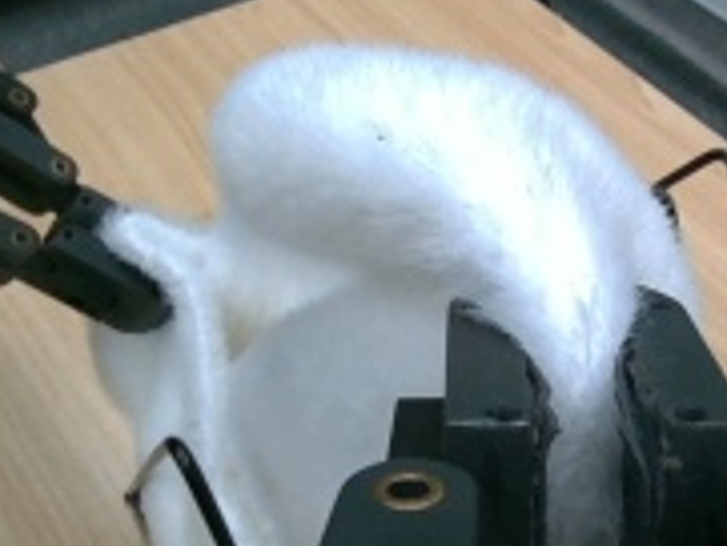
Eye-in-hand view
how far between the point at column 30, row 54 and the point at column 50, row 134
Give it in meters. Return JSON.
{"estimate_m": 1.168}

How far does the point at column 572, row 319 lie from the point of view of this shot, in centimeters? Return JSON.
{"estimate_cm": 9.5}

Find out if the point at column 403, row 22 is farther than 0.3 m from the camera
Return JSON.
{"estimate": true}

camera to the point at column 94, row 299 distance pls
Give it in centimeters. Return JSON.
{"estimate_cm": 24.4}

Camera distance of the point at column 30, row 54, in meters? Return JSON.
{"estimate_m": 1.544}

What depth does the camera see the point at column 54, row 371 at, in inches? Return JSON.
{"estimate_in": 15.2}

